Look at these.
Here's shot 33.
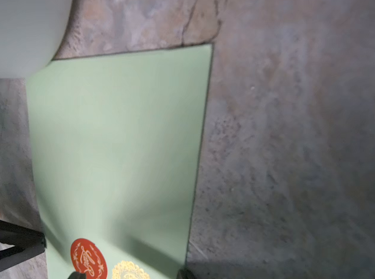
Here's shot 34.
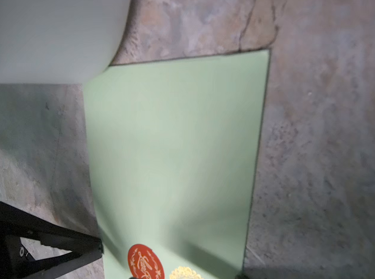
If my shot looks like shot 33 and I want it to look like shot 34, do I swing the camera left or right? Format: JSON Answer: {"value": "left"}
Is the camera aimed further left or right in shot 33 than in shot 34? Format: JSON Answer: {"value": "right"}
